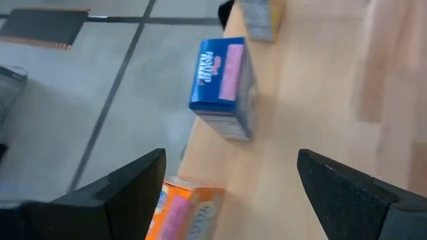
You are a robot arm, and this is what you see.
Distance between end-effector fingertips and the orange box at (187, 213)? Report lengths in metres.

0.082 metres

